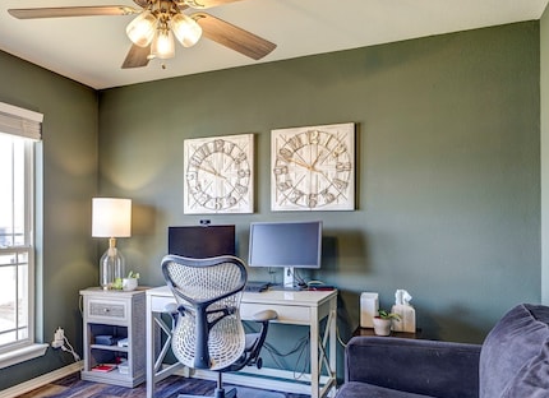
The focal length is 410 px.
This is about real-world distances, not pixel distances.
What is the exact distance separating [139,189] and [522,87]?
2969 millimetres

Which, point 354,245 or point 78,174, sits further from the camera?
point 78,174

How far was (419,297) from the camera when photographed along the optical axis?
2.81 metres

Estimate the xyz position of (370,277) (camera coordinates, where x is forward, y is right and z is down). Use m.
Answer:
(2.93, 0.68, 0.56)

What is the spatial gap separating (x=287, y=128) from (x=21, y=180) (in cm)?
214

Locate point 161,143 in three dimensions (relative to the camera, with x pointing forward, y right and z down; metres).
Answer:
(3.60, -0.99, -0.48)

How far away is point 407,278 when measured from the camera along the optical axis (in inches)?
112

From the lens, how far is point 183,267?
7.70ft

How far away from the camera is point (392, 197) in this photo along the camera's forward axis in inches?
116

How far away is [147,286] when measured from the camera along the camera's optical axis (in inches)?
140

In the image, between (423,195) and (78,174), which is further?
(78,174)

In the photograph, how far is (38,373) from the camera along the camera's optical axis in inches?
122

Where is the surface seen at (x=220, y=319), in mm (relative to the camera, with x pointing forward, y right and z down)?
(2358, -318, 706)

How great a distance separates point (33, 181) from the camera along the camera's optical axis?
3.25m

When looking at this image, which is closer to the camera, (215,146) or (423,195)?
(423,195)

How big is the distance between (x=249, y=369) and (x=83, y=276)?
1.70 m

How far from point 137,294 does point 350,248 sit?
1.68 metres

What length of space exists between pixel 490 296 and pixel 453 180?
30.9 inches

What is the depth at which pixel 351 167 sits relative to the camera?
9.90 feet

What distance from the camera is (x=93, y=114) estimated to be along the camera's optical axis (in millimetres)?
3822

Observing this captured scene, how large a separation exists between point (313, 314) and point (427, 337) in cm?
84
